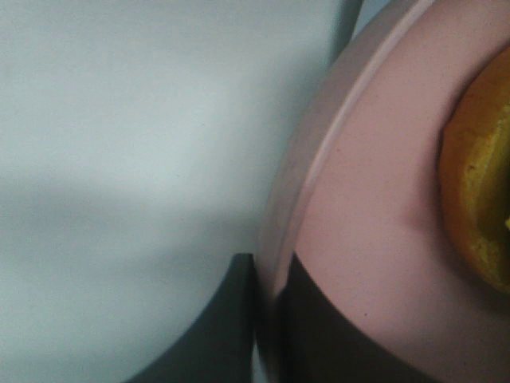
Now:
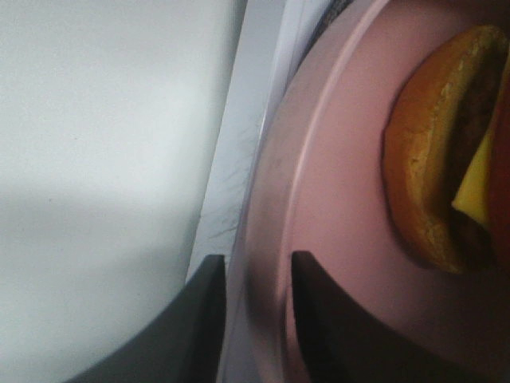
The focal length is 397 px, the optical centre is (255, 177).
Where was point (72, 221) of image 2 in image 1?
[191, 201]
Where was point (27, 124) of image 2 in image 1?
[166, 115]
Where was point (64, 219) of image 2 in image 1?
[186, 198]
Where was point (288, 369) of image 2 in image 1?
on the gripper
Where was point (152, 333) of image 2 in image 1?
on the gripper
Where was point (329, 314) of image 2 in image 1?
on the gripper
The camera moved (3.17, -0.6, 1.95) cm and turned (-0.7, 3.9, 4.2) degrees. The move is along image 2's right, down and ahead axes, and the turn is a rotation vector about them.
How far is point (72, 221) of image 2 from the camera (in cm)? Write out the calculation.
Same point in image 1: (191, 201)
Lens distortion: small
With the camera's turn undone = (191, 201) rotated by (0.7, -3.9, -4.2) degrees = (165, 202)
Disparity in x = 165 - 72 = 93 px
Pixels from centre = 165 - 255 = -90 px
Depth = (focal length * move right - pixels from centre * move ahead) / disparity = (397 * 3.17 - (-90) * 1.95) / 93 = (1258.49 - (-175.5)) / 93 = 1433.99 / 93 = 15.4 cm
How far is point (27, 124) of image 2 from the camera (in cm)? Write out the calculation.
Same point in image 1: (166, 115)
Lens distortion: small
With the camera's turn undone = (166, 115) rotated by (0.7, -3.9, -4.2) degrees = (132, 117)
Disparity in x = 132 - 27 = 105 px
Pixels from centre = 132 - 255 = -123 px
Depth = (focal length * move right - pixels from centre * move ahead) / disparity = (397 * 3.17 - (-123) * 1.95) / 105 = (1258.49 - (-239.85)) / 105 = 1498.34 / 105 = 14.3 cm
